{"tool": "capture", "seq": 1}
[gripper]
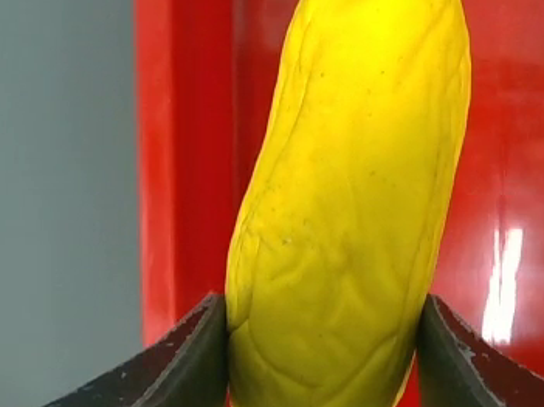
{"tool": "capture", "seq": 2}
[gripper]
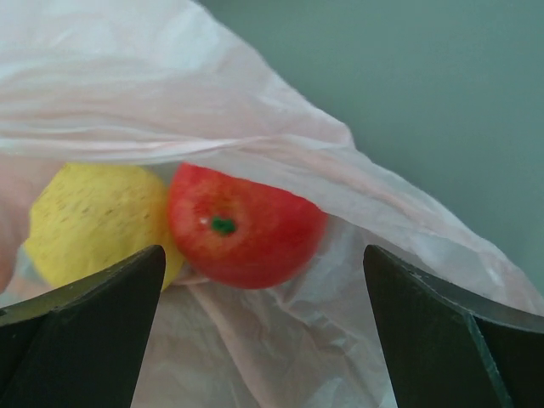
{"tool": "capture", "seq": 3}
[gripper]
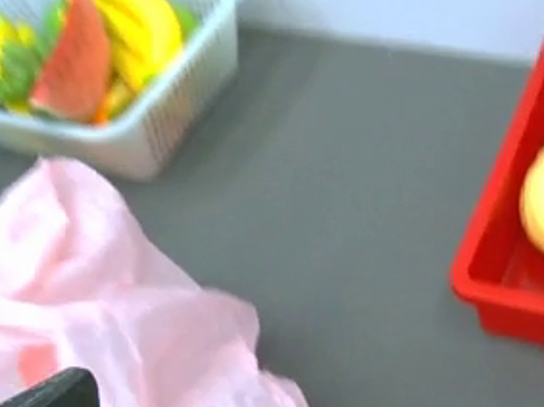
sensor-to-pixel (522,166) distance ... 59.3 centimeters
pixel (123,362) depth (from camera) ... 42.8 centimeters
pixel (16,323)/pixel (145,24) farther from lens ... Pixel (145,24)
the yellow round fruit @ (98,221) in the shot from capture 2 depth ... 14.6 centimeters
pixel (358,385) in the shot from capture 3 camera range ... 56.9 centimeters
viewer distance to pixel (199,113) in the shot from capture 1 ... 24.2 centimeters
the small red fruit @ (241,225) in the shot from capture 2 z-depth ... 14.5 centimeters
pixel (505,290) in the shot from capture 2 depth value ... 15.6 centimeters
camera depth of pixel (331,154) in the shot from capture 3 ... 74.9 centimeters
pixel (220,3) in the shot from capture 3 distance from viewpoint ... 84.3 centimeters
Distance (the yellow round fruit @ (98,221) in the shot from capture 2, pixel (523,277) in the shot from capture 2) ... 19.9 centimeters
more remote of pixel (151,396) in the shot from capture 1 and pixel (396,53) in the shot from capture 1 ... Pixel (396,53) in the shot from capture 1
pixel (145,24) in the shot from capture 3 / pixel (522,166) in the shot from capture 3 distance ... 39.7 centimeters
